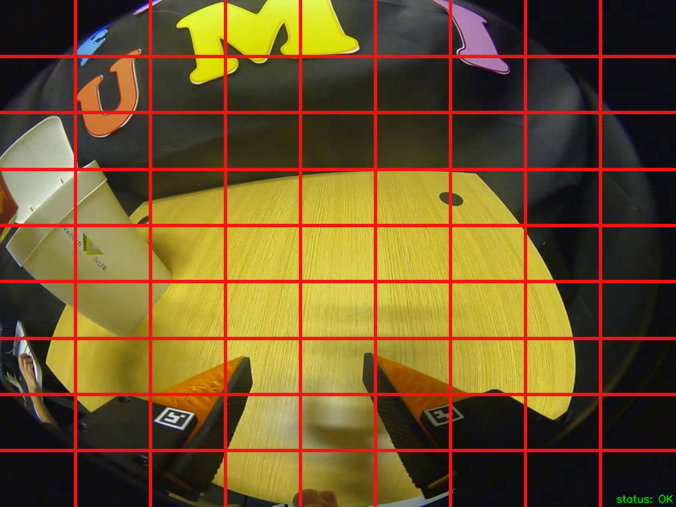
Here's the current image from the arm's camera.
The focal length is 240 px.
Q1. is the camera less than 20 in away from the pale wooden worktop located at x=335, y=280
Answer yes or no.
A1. yes

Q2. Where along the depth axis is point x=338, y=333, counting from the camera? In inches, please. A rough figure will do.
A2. 11 in

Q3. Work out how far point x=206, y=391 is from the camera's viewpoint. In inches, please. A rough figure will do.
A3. 3 in

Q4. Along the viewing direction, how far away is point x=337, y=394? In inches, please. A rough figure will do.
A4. 9 in

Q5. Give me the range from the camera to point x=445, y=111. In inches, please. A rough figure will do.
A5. 15 in

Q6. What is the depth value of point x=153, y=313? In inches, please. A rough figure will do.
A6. 12 in

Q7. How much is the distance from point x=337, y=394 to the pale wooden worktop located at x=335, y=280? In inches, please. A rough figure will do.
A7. 7 in

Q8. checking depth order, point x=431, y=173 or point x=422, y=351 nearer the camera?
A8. point x=422, y=351

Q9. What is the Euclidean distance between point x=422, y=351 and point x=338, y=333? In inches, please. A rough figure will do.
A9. 4 in

